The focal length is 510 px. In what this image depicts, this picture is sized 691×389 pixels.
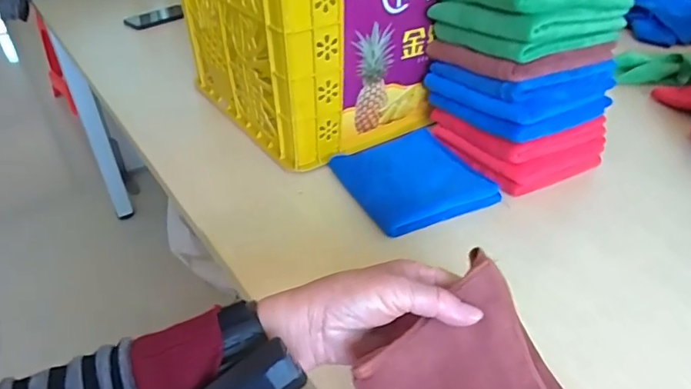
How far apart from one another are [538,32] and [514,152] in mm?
146

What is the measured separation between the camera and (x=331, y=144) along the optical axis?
2.401 feet

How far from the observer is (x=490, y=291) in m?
0.351

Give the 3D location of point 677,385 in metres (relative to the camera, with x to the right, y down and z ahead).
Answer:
(0.297, 0.171, 0.453)

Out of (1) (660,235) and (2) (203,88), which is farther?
(2) (203,88)

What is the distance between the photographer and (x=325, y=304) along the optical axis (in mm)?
328

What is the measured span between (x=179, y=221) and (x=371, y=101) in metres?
0.905

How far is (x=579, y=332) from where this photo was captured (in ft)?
1.576

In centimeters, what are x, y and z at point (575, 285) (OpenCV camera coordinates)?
(23.5, 9.3, 51.9)

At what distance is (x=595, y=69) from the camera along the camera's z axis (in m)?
0.653

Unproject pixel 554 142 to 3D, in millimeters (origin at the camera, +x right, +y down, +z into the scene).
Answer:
(275, -68, 667)

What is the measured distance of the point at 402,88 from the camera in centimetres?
75.3

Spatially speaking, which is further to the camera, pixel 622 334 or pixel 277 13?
pixel 277 13

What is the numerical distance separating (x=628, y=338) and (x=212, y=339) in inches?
15.47

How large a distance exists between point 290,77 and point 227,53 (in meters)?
0.228

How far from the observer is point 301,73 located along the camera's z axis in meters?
0.636

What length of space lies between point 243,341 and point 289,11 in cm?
41.1

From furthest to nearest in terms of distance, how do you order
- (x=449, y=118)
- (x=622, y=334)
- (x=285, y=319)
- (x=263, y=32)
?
(x=449, y=118), (x=263, y=32), (x=622, y=334), (x=285, y=319)

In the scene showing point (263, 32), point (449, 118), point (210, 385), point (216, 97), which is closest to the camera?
point (210, 385)

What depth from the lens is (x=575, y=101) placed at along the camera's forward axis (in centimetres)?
65.7

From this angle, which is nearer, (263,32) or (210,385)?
(210,385)

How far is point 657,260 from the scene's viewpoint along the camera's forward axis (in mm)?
562

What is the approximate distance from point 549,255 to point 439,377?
0.958 feet
